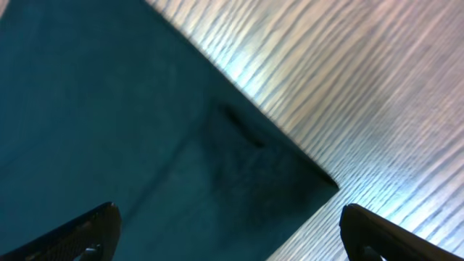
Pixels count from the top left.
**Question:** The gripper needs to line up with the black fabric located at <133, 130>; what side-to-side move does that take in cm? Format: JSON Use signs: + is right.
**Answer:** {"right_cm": -9}

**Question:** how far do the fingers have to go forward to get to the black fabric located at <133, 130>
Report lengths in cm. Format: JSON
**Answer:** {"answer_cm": 12}

